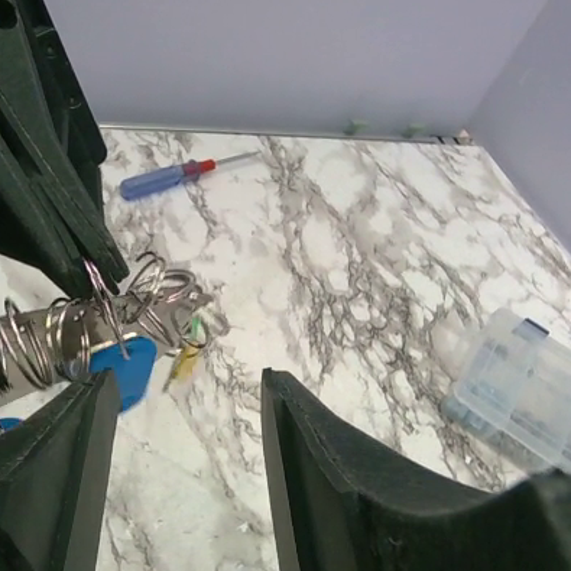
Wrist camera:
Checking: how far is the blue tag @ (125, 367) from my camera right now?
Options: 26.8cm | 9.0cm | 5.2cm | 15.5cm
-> 15.5cm
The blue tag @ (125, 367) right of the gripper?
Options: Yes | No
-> No
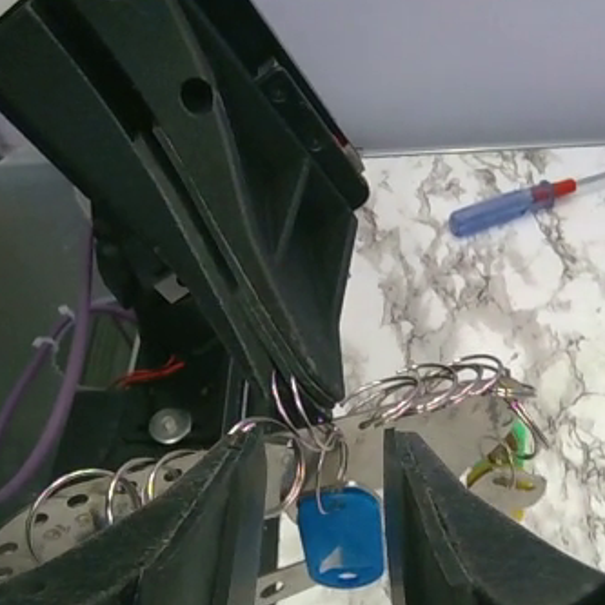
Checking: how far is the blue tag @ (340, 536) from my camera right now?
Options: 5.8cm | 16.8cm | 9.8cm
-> 16.8cm
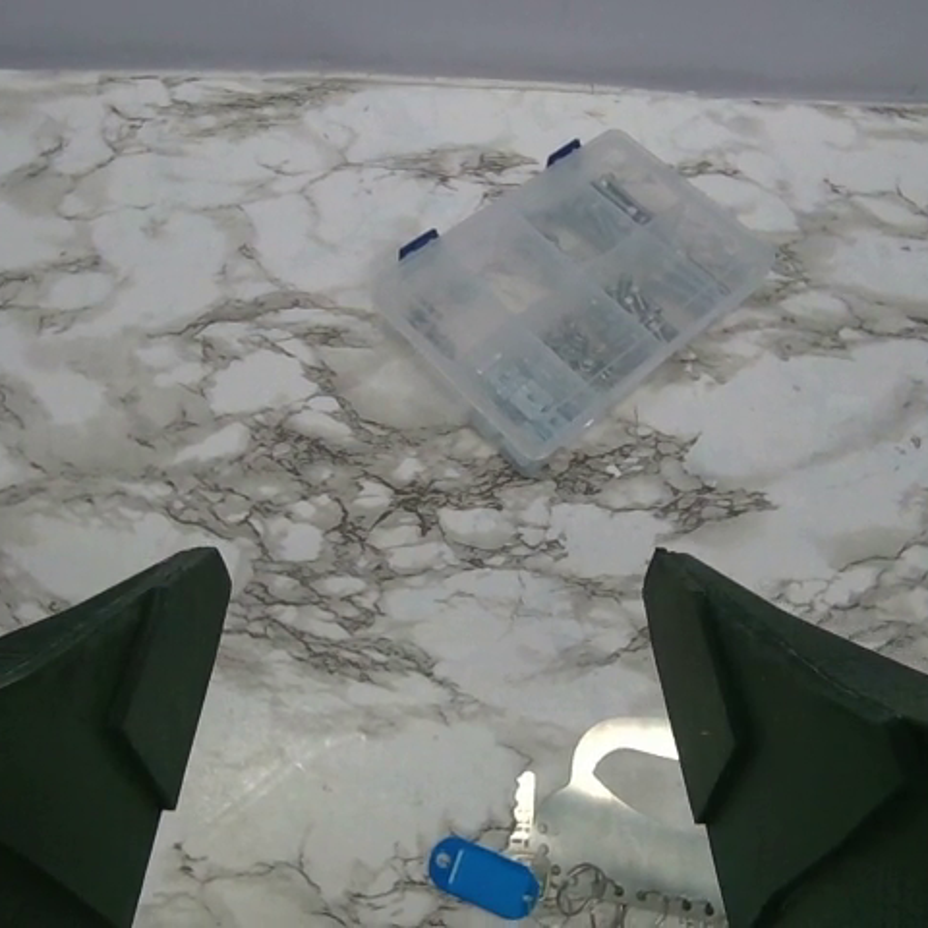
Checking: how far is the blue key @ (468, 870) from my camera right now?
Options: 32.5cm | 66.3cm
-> 32.5cm
